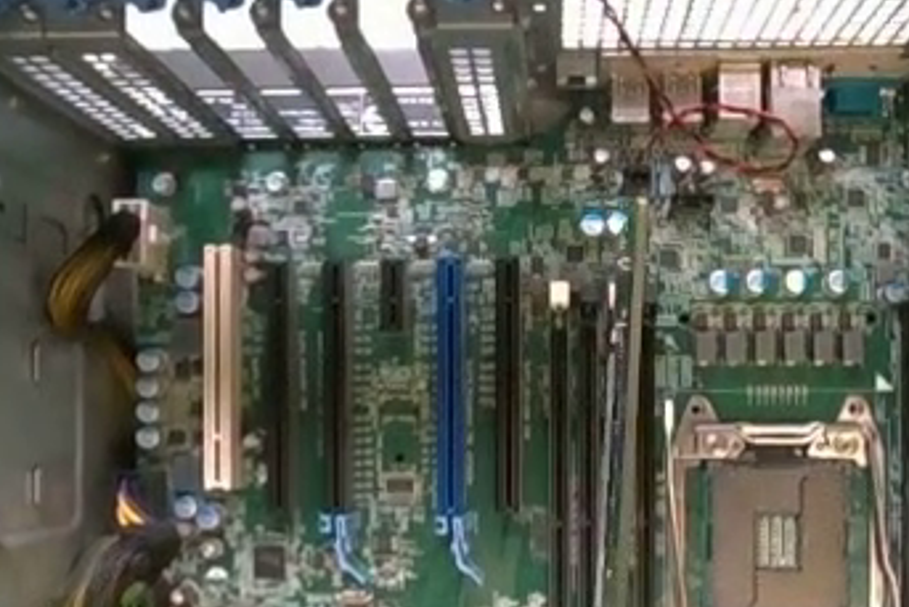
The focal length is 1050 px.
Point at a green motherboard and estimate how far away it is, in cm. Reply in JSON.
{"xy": [359, 595], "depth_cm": 37.6}
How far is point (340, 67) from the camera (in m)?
0.30
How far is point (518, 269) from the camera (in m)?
0.37
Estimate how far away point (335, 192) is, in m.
0.38
